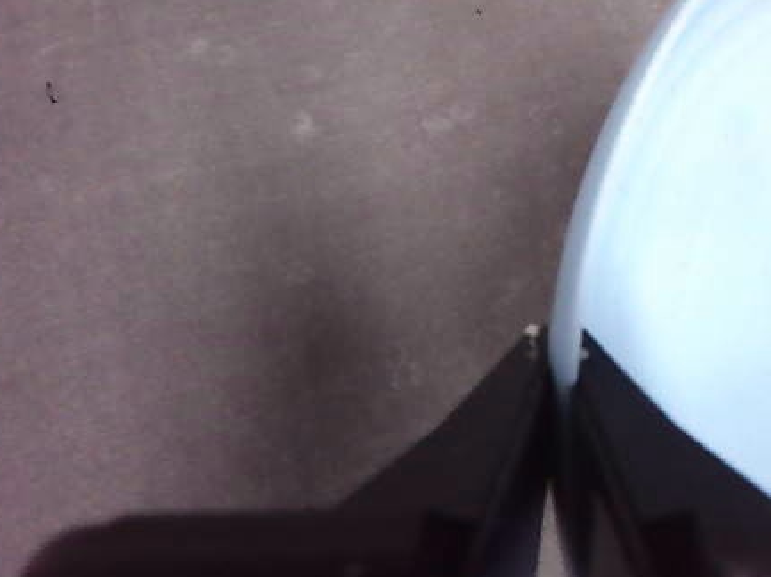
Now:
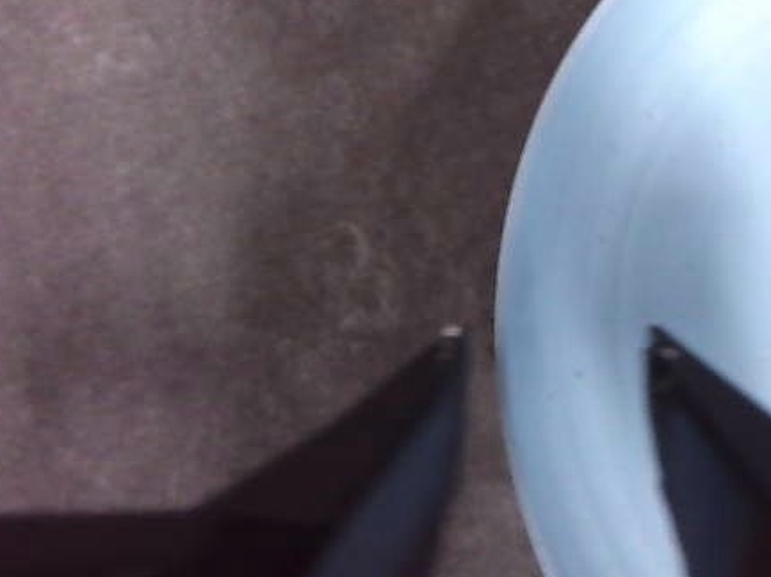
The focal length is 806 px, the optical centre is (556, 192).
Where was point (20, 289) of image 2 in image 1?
[232, 375]
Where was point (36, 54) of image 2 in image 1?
[243, 270]
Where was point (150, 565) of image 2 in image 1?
on the gripper
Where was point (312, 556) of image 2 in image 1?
on the gripper
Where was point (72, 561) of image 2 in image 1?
on the gripper
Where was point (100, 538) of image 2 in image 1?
on the gripper
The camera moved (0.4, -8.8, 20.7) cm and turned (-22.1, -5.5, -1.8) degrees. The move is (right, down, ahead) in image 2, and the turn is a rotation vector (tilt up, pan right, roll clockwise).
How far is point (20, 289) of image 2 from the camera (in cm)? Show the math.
Match in image 1: (232, 375)
Lens distortion: small
Without the rotation = (232, 375) rotated by (22.1, 5.5, 1.8) degrees = (322, 50)
Disparity in x = 322 - 20 = 302 px
Pixels from centre = 322 - 556 = -234 px
Depth = (focal length * move right - pixels from centre * move ahead) / disparity = (806 * 0.4 - (-234) * 20.7) / 302 = (322.4 - (-4843.8)) / 302 = 5166.2 / 302 = 17.1 cm
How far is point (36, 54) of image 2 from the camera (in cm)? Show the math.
Match in image 1: (243, 270)
Lens distortion: small
Without the rotation = (243, 270) rotated by (22.1, 5.5, 1.8) degrees = (322, -54)
Disparity in x = 322 - 36 = 286 px
Pixels from centre = 322 - 556 = -234 px
Depth = (focal length * move right - pixels from centre * move ahead) / disparity = (806 * 0.4 - (-234) * 20.7) / 286 = (322.4 - (-4843.8)) / 286 = 5166.2 / 286 = 18.1 cm
